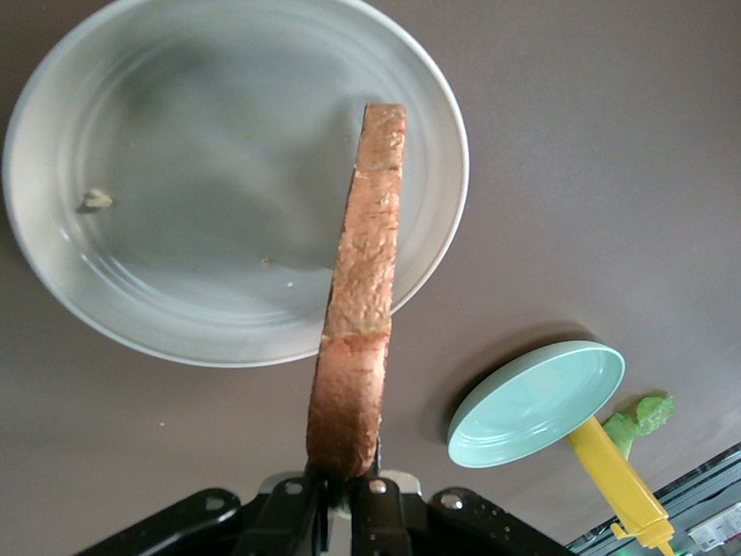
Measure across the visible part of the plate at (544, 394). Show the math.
Real size ≈ 18.9 cm
Edges: (449, 444), (622, 357)
Size in pixels = √((622 - 449)² + (444 - 357)²) = 194 px
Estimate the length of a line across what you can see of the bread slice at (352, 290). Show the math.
Real size ≈ 1.7 cm
Edges: (331, 288), (391, 295)
Size in pixels = √((391 - 331)² + (295 - 288)²) = 60 px
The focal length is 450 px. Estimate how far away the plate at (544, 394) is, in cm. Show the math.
Distance from the camera = focal length × real size / size in pixels = 450 × 18.9 / 194 = 43.8 cm
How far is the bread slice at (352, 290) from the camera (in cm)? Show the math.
Distance from the camera = focal length × real size / size in pixels = 450 × 1.7 / 60 = 12.8 cm
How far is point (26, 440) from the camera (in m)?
0.284
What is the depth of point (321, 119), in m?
0.202
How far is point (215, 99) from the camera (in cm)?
18.2
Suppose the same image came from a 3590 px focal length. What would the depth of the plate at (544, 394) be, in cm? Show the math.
Distance from the camera = focal length × real size / size in pixels = 3590 × 18.9 / 194 = 349.7 cm
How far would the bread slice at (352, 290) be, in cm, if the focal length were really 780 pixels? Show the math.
Distance from the camera = focal length × real size / size in pixels = 780 × 1.7 / 60 = 22.1 cm
